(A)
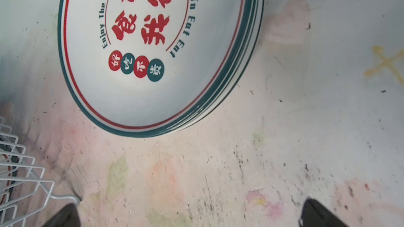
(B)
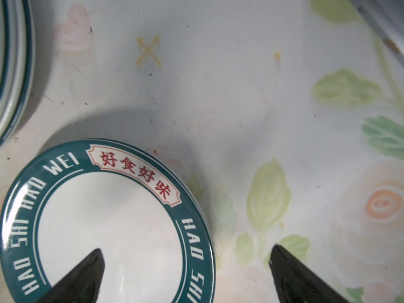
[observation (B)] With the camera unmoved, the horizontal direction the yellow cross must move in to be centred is right.
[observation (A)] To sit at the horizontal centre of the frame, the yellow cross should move left.
